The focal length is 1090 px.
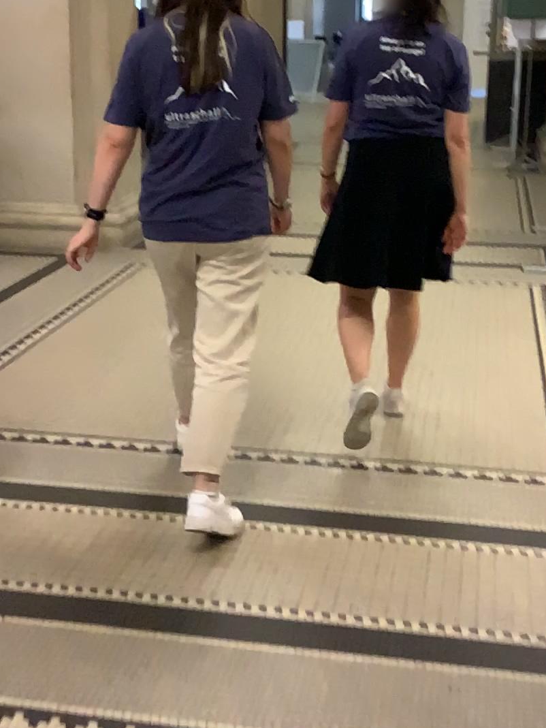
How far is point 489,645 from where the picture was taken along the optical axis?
263 cm

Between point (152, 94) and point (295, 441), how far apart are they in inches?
53.6

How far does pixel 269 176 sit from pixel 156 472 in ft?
3.50

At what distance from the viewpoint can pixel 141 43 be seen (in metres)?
2.99

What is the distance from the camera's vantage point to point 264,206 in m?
3.06

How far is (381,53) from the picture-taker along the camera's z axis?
351cm

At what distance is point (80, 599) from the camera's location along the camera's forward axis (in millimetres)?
2779

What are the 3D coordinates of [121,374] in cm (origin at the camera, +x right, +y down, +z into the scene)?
(-60, 4, 434)

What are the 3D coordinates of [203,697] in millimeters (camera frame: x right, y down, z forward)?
(-149, 712, 2447)

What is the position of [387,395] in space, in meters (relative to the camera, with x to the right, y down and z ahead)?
(0.42, 0.12, 4.06)

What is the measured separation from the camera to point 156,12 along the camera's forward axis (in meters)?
2.95

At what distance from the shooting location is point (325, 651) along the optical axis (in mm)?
2614

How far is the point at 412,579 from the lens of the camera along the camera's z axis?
2.91 meters

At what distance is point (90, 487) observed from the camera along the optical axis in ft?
11.3
